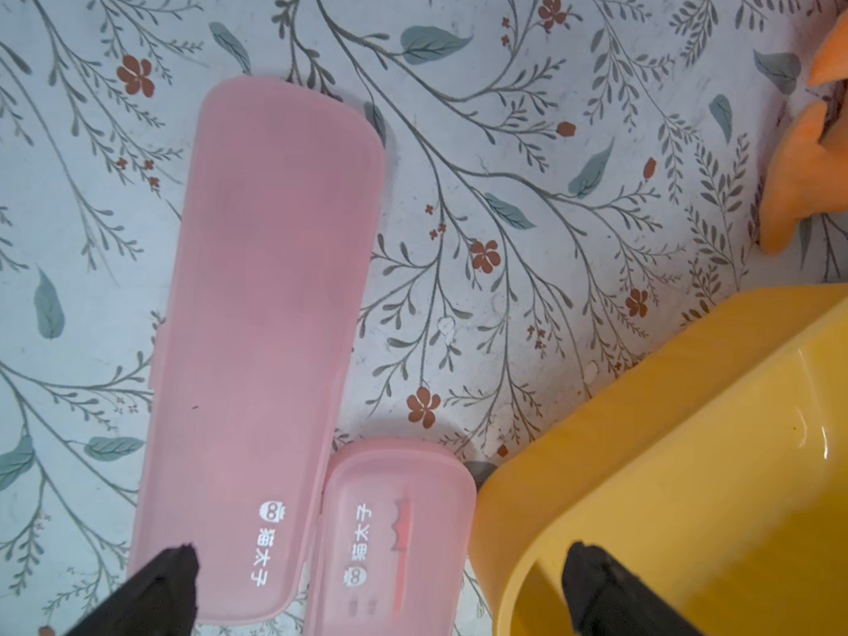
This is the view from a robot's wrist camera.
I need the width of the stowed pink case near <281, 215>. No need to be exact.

Around 82 mm.

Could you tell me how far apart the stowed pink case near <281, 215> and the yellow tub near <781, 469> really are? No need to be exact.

Around 312 mm.

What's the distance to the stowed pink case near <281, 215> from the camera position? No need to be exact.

Around 179 mm.

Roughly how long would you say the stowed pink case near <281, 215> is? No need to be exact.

Around 230 mm.

